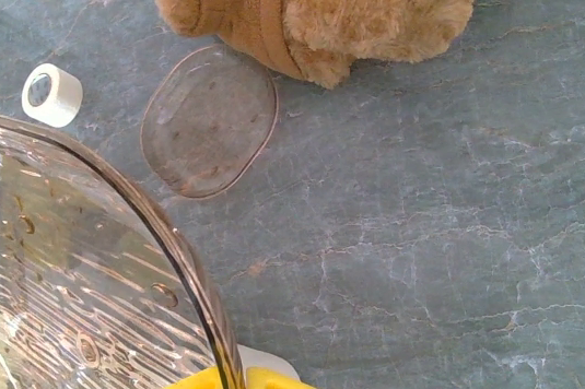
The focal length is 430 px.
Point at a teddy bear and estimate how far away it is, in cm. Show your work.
Position in the image: (318, 13)
Opposite edges: (171, 28), (464, 28)
Span in pixels = 464 - 171 = 293 px
Real span: about 19.7 cm
Distance from the camera = focal length * real span / span in pixels = 430 * 19.7 / 293 = 28.9 cm
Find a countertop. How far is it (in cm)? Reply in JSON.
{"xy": [417, 243], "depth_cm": 31.9}
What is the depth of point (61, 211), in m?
0.12
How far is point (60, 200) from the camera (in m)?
0.12
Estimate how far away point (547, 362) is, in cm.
27.1
